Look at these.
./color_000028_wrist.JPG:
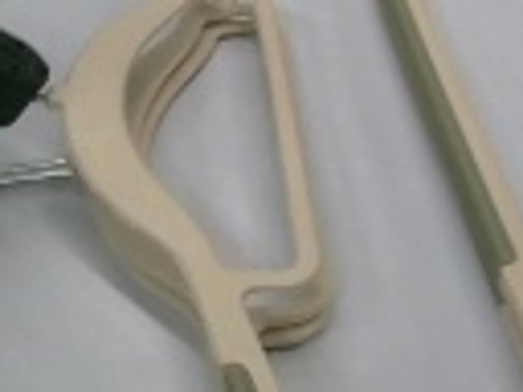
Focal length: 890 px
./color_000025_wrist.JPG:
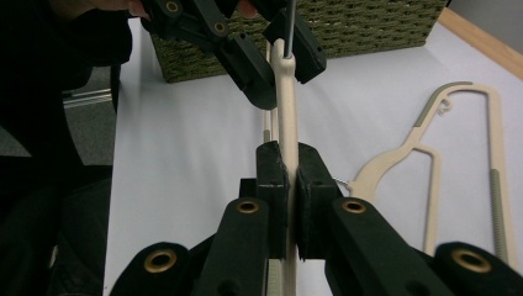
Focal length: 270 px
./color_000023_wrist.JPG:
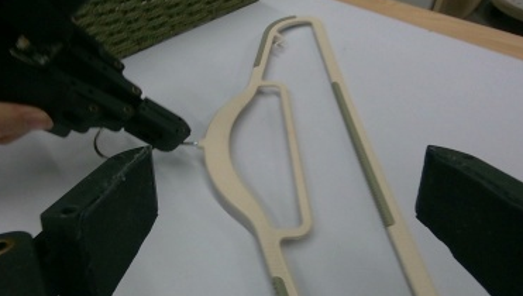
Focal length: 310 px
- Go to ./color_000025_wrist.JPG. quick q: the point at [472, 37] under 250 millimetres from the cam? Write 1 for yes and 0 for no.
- 0
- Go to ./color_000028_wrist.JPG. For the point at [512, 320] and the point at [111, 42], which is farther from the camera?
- the point at [111, 42]
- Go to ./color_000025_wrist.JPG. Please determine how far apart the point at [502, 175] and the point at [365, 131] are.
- 128 millimetres
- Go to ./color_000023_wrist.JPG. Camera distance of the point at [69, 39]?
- 188 millimetres
